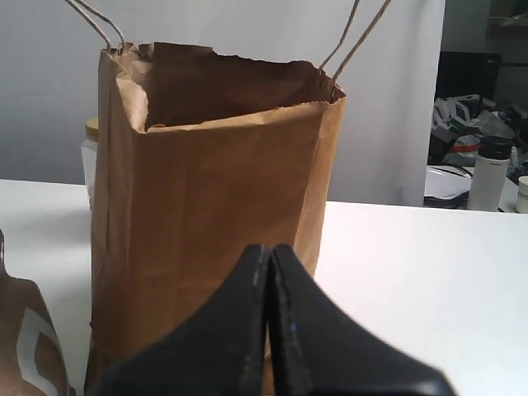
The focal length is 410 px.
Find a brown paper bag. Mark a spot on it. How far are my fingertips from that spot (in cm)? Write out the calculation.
Where the fingertips would meet: pixel (268, 295), depth ≈ 12.0 cm
Brown paper bag: pixel (207, 207), depth ≈ 24.9 cm
Ahead = object depth - fingertip depth = 24.9 - 12.0 = 12.9 cm
Right of the fingertips ≈ -3.6 cm
Down from the fingertips ≈ -1.8 cm
Distance = √(ahead² + right² + down²) = √(12.9² + (-3.6)² + (-1.8)²) = 13.5 cm
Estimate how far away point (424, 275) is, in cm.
51.8
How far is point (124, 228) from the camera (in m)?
0.258
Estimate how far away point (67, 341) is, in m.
0.403
